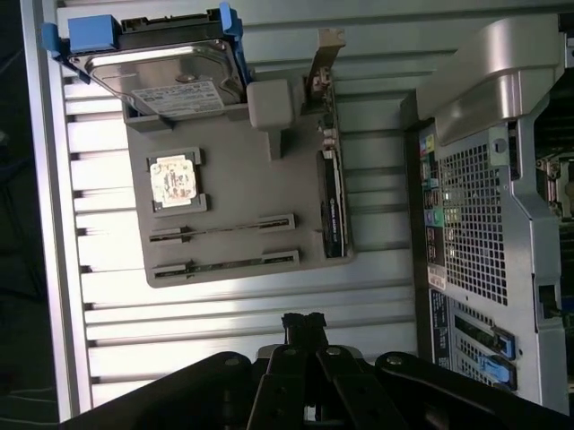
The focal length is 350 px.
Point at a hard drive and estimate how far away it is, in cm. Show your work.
Location: (178, 67)
Endpoints: (78, 73), (243, 57)
Size in pixels = √((243 − 78)² + (73 − 57)²) = 166 px
Real size ≈ 11.1 cm
Distance from the camera = focal length × real size ÷ size in pixels = 350 × 11.1 ÷ 166 = 23.4 cm
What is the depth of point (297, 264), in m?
0.343
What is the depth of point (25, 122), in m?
1.170
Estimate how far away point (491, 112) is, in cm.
22.5
